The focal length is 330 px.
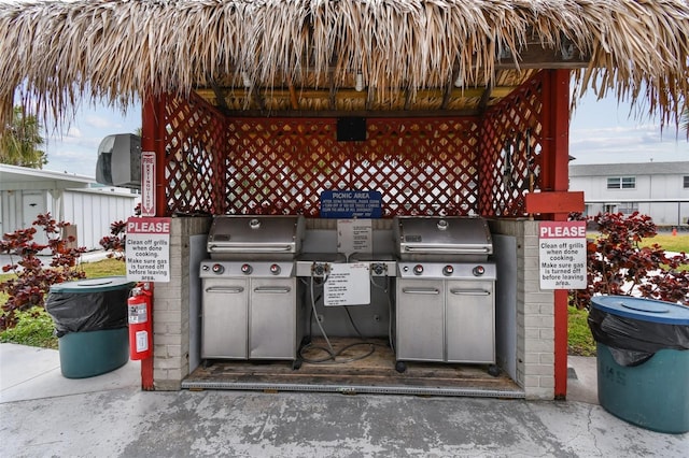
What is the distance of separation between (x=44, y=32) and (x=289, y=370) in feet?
10.4

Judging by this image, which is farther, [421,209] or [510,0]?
[421,209]

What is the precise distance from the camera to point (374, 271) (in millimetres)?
2963

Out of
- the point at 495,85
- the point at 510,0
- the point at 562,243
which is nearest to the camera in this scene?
the point at 510,0

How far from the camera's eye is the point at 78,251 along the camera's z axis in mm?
4262

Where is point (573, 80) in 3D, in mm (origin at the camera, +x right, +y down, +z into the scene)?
(1870, -1219, 2664)

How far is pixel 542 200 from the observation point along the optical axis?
2582mm

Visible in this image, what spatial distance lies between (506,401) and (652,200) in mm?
26911

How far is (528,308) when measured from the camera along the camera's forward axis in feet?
8.61

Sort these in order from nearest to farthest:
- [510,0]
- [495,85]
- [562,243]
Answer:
[510,0] → [562,243] → [495,85]

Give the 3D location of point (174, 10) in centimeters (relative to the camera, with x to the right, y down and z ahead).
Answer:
(-117, -151, 224)

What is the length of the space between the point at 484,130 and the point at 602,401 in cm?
279

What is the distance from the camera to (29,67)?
90.1 inches

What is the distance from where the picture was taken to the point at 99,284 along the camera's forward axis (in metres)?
3.15

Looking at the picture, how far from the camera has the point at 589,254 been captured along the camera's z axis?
3383 mm

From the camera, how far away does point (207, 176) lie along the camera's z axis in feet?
11.8

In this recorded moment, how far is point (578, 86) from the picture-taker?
2.59m

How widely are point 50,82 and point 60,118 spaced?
252 mm

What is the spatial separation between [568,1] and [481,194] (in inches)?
80.1

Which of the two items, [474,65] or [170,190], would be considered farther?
[170,190]

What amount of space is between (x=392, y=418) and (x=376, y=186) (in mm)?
2438

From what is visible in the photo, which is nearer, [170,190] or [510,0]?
[510,0]

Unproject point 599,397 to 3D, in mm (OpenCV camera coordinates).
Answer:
(1970, 1303, 2521)
